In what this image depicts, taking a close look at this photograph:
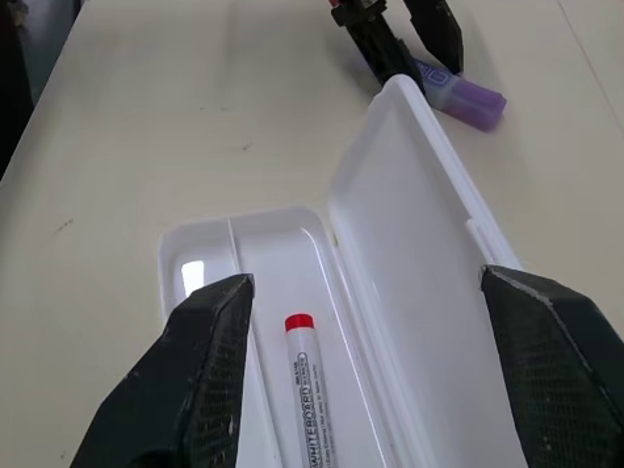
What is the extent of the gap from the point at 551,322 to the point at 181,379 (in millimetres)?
53

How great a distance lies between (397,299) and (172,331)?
6.28 inches

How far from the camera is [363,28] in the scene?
0.334 m

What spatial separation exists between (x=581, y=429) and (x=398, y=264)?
0.506ft

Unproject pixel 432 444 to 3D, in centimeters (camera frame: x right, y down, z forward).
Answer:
(4.8, 8.5, 20.5)

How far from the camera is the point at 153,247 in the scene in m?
0.280

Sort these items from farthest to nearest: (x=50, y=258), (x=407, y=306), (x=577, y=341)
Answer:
(x=50, y=258), (x=407, y=306), (x=577, y=341)

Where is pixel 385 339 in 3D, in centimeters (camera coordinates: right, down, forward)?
(3.4, 4.8, 23.5)

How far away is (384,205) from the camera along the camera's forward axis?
0.743 feet

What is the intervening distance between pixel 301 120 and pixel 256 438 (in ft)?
0.647

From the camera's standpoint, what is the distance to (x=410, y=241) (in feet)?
0.681

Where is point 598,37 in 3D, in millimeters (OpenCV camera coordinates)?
(229, -157, 405)

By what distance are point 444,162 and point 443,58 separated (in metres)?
0.212

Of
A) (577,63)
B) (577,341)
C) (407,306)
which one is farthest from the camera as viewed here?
(577,63)

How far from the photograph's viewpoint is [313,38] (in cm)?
38.0

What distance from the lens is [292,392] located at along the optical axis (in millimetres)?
232

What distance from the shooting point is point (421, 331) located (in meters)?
0.207

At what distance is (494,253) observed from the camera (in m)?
0.152

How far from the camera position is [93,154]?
0.318 meters

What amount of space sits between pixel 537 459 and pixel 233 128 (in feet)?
0.939

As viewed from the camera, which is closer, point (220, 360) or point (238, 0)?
point (220, 360)

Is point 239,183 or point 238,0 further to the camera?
point 238,0

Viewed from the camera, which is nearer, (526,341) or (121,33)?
(526,341)
